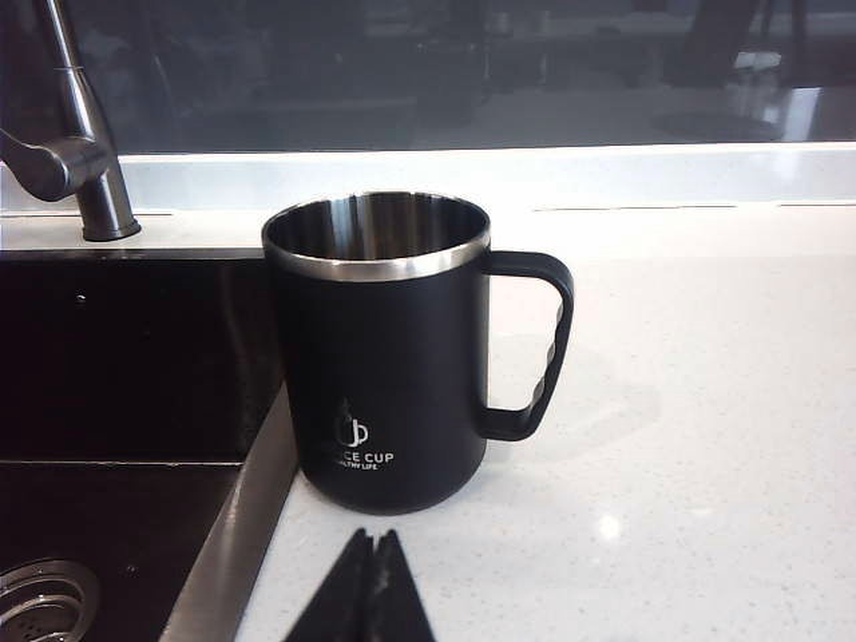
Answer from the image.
Tell me how wide the mug at (x=381, y=353) is. No need to be exact.
roughly 0.11 metres
Order the mug at (x=381, y=353) and the sink at (x=127, y=388) by distance to the camera: which is closest?
the mug
If I'm looking through this camera, how far away is the faucet at (x=80, y=149)? No need to be exact.
roughly 0.50 metres
